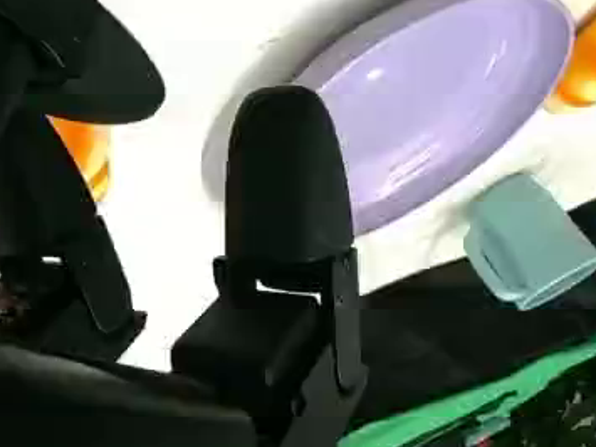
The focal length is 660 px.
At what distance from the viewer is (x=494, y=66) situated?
0.359 meters

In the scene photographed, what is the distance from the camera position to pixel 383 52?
30.8 centimetres

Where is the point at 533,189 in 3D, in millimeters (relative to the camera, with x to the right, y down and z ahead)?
(193, -28, 551)

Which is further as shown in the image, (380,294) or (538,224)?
(380,294)

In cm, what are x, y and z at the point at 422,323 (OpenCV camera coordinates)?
(18.3, 14.9, 98.0)

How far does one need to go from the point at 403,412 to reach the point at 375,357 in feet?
0.286

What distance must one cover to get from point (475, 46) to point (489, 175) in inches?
8.13

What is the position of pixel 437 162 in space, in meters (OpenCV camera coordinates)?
(0.087, -0.038, 0.421)

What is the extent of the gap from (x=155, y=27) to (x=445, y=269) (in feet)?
2.799

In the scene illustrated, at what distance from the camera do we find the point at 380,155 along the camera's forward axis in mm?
400

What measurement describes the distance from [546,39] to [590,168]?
34.9 centimetres

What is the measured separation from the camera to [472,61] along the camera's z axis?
34.9 centimetres

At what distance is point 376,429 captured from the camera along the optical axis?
92.7 centimetres

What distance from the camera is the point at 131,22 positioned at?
22.5 centimetres

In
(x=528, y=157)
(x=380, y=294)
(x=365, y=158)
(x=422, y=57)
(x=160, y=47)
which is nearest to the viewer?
(x=160, y=47)

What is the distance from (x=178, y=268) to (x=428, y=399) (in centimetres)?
64.4

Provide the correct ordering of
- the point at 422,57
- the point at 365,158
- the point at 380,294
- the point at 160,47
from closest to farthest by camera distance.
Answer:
the point at 160,47 → the point at 422,57 → the point at 365,158 → the point at 380,294

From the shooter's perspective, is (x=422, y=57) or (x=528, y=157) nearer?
(x=422, y=57)

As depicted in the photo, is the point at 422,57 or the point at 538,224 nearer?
the point at 422,57

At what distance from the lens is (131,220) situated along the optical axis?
1.081 feet

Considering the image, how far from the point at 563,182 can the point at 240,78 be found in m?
0.457

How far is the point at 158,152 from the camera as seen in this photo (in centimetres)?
29.3

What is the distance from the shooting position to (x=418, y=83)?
350mm
